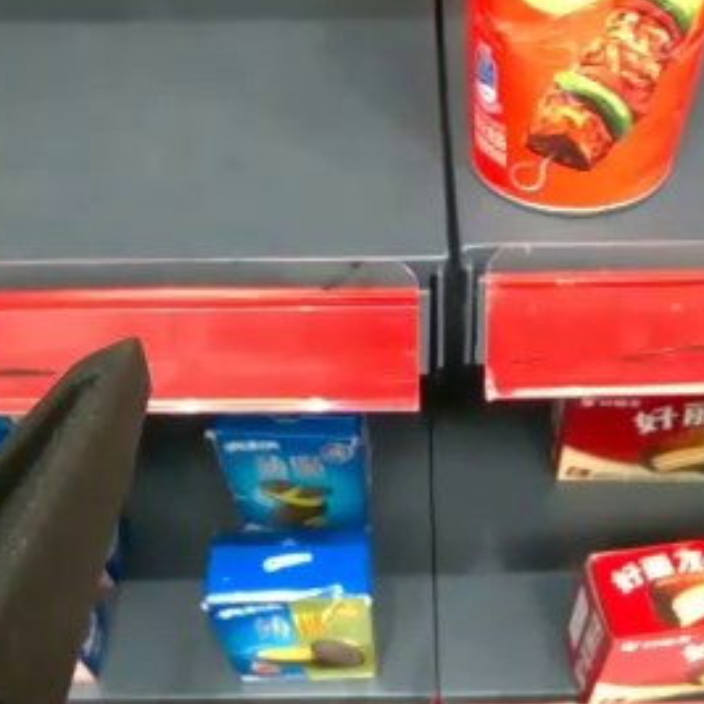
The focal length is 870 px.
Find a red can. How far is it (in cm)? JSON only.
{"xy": [599, 56], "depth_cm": 23.5}
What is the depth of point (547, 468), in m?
0.706
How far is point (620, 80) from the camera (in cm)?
24.0
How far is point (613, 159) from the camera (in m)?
0.257
